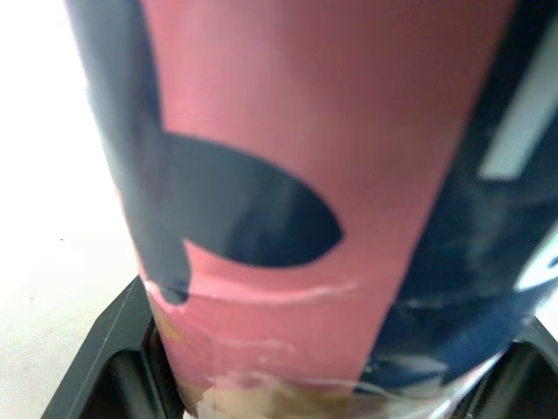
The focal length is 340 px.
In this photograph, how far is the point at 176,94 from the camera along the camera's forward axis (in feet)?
0.14

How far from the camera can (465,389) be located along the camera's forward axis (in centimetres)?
6.5

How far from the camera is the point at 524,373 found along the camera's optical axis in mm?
62

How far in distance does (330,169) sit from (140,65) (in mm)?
28

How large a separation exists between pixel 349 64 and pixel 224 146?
18 mm

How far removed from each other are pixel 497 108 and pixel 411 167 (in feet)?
0.04

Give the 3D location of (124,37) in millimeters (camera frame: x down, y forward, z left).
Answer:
(-22, 42, 19)

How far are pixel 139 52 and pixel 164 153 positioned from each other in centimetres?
1.3

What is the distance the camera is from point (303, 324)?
0.179 ft

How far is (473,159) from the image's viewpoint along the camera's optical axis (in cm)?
4.2

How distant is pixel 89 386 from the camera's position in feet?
0.18

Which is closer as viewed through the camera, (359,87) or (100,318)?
(359,87)

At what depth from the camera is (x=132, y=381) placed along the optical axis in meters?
0.06

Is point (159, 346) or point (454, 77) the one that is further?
point (159, 346)

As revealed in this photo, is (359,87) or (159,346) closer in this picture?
(359,87)

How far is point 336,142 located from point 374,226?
13 mm

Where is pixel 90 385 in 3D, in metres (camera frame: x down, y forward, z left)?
(0.029, 0.055, 0.031)

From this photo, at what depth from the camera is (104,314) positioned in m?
0.07

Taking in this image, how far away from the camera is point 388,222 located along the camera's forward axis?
4.5cm

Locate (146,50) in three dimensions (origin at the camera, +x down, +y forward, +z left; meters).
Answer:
(-0.020, 0.042, 0.016)

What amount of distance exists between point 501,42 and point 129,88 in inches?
1.77
